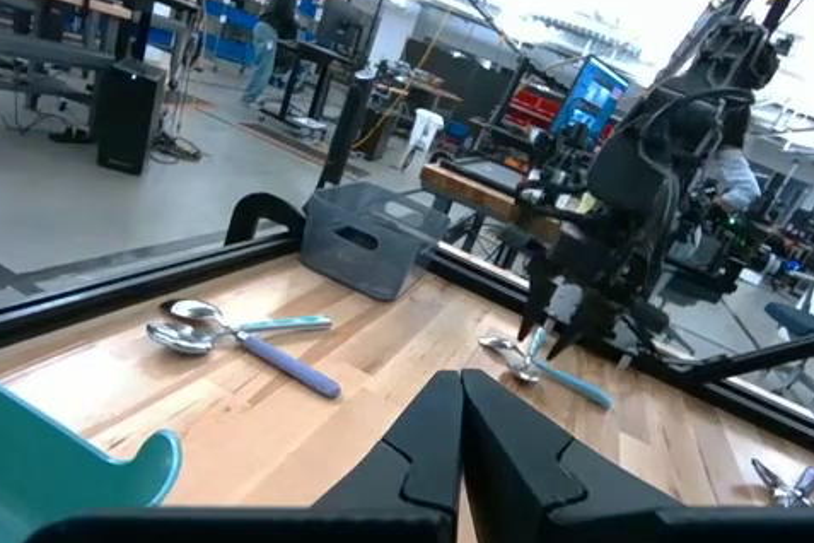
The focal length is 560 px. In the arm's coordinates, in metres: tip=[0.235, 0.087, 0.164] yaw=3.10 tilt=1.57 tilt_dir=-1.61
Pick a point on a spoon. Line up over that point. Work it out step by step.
Spoon: at (183, 338)
Going straight down, the gripper lands: below the image
Error right in the image: about -0.130 m
Error up in the image: about 0.269 m
Image right, in the arm's axes = (cos(yaw), sin(yaw)) = (cos(3.10), sin(3.10)) = (-0.999, 0.042)
Image up, in the arm's axes = (-sin(yaw), cos(yaw)) = (-0.042, -0.999)
Move = error right * image right + error up * image up = -0.130 * (-0.999, 0.042) + 0.269 * (-0.042, -0.999) = (0.119, -0.274) m
Goal = tip + move = (0.235, 0.087) + (0.119, -0.274) = (0.354, -0.187) m
Distance to move = sqrt(0.119^2 + (-0.274)^2) = 0.299 m
Already lined up (within 0.02 m)? 0.299 >= 0.02, so no
